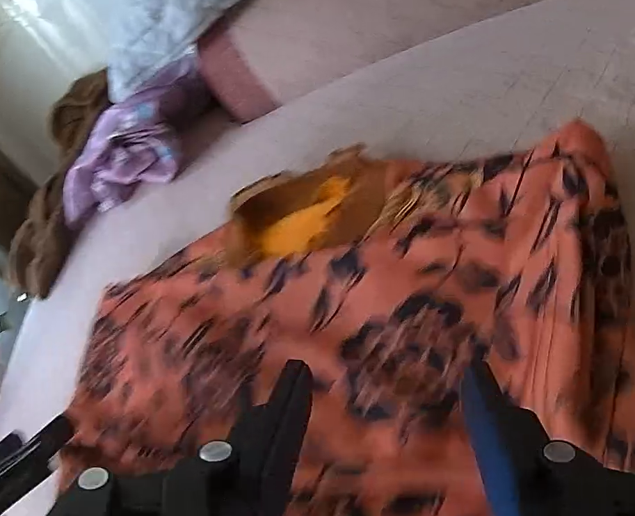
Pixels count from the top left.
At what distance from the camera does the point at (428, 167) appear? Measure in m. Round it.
The picture puts the point at (428, 167) at a depth of 0.27 m.
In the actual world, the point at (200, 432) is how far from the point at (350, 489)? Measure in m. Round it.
The distance separating the point at (200, 432) and the point at (350, 489) is roughly 0.10 m.
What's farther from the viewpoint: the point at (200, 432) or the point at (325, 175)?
For the point at (200, 432) versus the point at (325, 175), the deeper object is the point at (325, 175).
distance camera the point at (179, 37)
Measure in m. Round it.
Measured from the camera, the point at (179, 37) is 0.47 m away.
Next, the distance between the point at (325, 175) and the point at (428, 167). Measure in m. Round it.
The segment joining the point at (325, 175) and the point at (428, 167) has a length of 0.08 m.
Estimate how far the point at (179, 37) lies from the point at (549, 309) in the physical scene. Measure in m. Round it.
A straight line from the point at (549, 309) to the point at (179, 37) would be 0.51 m long.
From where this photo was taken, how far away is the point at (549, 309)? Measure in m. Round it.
From the lens, the point at (549, 309) is about 0.16 m away.
